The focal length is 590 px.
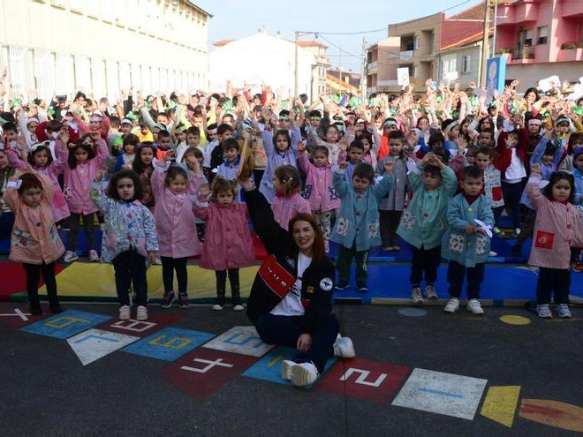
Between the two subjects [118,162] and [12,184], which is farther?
[118,162]

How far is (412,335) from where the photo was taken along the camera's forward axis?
5.40 metres

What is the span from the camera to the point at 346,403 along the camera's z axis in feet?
13.6

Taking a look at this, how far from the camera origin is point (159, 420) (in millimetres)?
3904

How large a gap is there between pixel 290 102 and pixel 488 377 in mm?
15816

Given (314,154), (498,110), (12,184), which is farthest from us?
(498,110)

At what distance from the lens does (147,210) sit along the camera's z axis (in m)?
5.87

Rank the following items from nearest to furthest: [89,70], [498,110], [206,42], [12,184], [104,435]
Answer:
[104,435] → [12,184] → [498,110] → [89,70] → [206,42]

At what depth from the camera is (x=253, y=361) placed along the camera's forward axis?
4.83m

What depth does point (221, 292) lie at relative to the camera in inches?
242

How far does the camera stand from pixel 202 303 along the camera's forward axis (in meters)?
6.34

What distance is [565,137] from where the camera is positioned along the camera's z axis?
1006 cm

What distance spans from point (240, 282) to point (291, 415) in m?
3.13

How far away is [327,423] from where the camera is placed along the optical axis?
3.87m

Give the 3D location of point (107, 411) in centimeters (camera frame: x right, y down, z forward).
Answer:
(-125, 131, 401)

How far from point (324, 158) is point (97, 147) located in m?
3.38

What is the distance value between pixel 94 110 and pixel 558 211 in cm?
982

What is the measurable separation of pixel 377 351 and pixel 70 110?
34.2 ft

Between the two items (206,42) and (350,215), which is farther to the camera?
(206,42)

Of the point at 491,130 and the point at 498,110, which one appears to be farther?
the point at 498,110

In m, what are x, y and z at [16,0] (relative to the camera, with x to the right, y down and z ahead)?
(-9.22, -7.31, 19.86)

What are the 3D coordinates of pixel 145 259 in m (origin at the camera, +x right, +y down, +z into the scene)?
(-1.45, 0.40, 5.88)

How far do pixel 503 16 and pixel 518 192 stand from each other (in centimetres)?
3584
